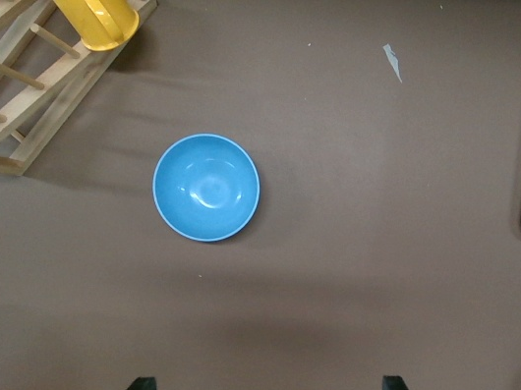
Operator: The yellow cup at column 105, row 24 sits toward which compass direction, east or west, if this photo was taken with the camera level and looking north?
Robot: west
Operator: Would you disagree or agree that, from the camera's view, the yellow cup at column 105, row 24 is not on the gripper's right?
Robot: agree
